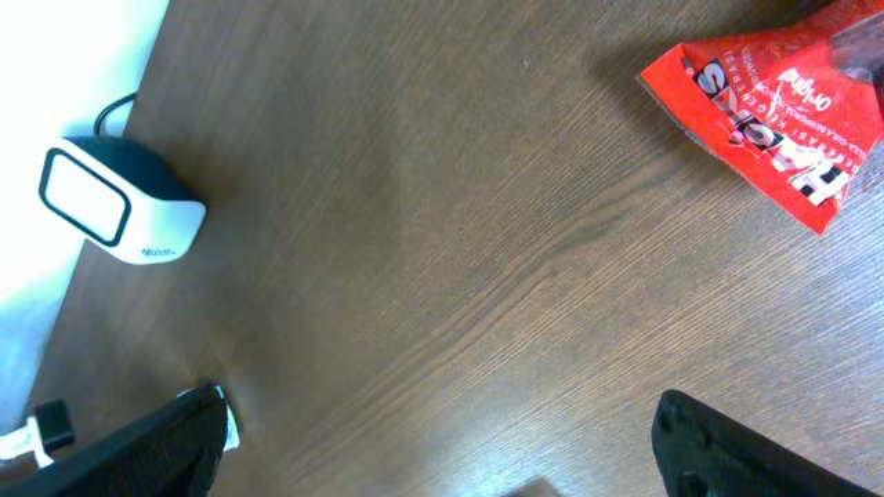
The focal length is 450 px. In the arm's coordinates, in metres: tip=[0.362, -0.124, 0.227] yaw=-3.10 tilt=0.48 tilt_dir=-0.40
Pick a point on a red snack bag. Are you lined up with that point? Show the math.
Red snack bag: pixel (768, 94)
Going straight down, the gripper lands at: (587, 228)
Offset right in the picture ~ 0.082 m
Offset up in the picture ~ 0.079 m
Picture right, in the arm's axes = (cos(yaw), sin(yaw)) = (cos(-3.10), sin(-3.10)) = (-0.999, -0.042)
Picture up, in the arm's axes = (-sin(yaw), cos(yaw)) = (0.042, -0.999)
Move = offset right * picture right + offset up * picture up = 0.082 * (-0.999, -0.042) + 0.079 * (0.042, -0.999) = (-0.079, -0.082) m
Goal = tip + move = (0.362, -0.124) + (-0.079, -0.082) = (0.283, -0.206) m
Distance to move = sqrt((-0.079)**2 + (-0.082)**2) = 0.114 m
Lined up (within 0.02 m)? 0.114 >= 0.02, so no
